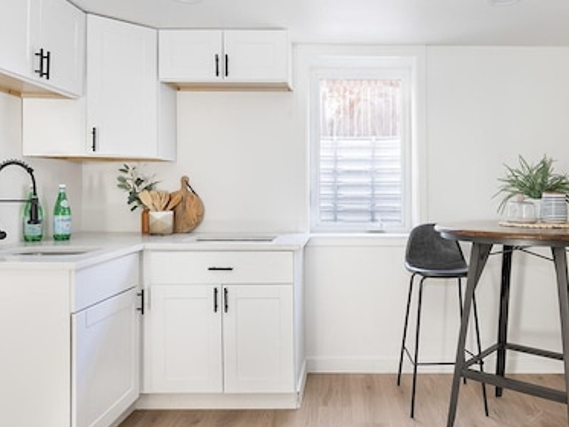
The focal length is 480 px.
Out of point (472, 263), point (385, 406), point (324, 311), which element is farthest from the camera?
point (324, 311)

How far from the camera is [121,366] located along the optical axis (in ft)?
8.66

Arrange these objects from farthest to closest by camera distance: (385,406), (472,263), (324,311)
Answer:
(324,311), (385,406), (472,263)

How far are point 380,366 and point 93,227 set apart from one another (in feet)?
7.06

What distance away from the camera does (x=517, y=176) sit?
3059 mm

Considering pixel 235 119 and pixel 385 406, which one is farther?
pixel 235 119

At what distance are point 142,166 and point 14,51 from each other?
1.19 metres

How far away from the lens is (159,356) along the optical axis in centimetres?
285

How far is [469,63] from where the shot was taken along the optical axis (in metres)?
3.13

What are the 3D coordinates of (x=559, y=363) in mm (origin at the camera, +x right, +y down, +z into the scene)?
(1880, 1033, 3072)

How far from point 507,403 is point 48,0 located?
3.28 metres

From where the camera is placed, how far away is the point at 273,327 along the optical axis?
277 cm

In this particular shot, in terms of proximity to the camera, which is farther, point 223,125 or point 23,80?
point 223,125

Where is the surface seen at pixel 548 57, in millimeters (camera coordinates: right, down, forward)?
(1834, -1090, 3025)

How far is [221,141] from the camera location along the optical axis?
3.37m

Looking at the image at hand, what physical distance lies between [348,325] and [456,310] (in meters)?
0.74

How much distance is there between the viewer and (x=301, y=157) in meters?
3.31

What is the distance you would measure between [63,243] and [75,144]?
56 centimetres

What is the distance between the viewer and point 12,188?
284cm

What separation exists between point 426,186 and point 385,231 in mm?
450

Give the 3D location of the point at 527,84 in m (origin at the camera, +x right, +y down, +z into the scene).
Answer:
(1.69, -0.90, 3.06)

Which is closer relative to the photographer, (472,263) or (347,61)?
(472,263)

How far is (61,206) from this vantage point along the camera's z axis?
2991 mm
